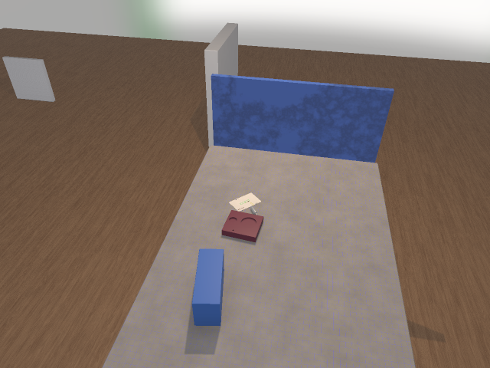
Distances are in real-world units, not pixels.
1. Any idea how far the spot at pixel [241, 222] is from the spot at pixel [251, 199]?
12 centimetres
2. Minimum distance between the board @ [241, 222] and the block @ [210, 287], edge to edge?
12 centimetres
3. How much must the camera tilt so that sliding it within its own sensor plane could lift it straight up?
37°
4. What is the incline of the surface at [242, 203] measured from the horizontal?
0°
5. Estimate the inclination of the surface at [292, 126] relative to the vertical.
0°
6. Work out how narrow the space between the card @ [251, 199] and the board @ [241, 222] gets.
2 centimetres
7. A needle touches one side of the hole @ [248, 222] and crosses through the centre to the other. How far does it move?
4 centimetres
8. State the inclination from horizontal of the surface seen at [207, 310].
90°
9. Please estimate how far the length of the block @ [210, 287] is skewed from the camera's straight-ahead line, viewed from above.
1°
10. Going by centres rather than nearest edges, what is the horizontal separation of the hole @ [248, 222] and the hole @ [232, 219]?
5 centimetres
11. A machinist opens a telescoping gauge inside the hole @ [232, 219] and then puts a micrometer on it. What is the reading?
2 centimetres
